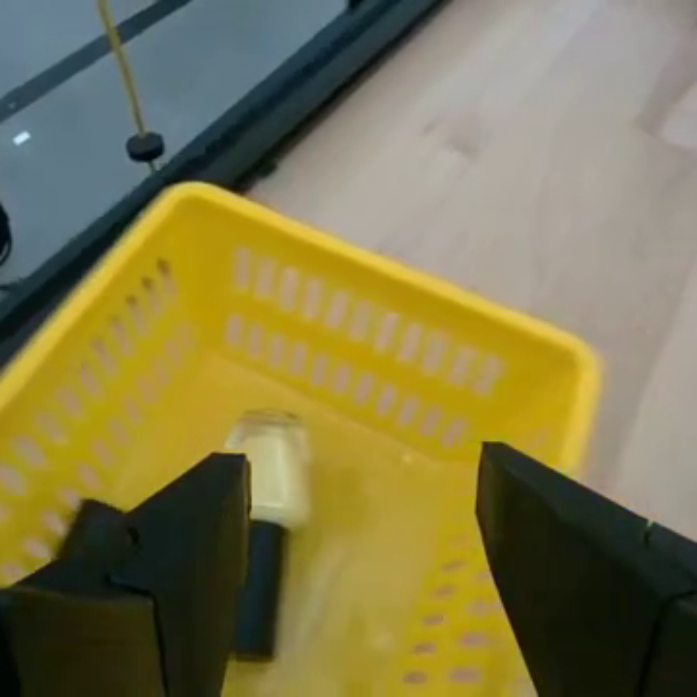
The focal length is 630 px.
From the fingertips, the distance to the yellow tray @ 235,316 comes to 8 centimeters.
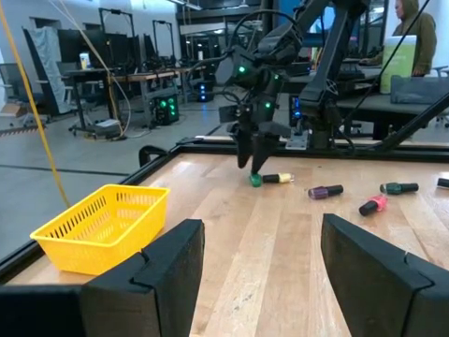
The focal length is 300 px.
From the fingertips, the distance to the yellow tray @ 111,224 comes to 41 centimeters.
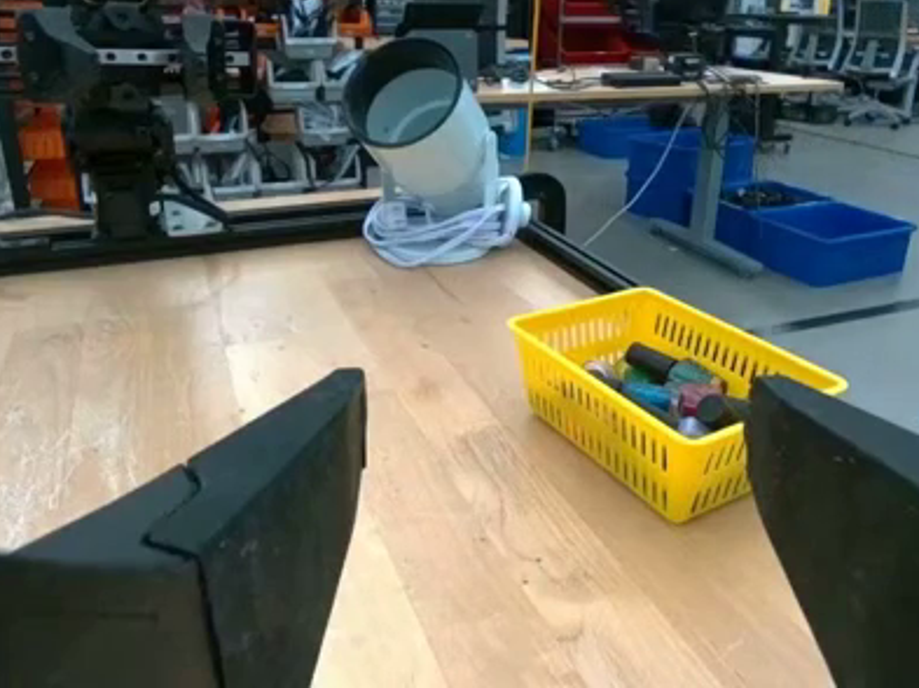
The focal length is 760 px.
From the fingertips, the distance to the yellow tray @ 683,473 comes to 26 centimeters.
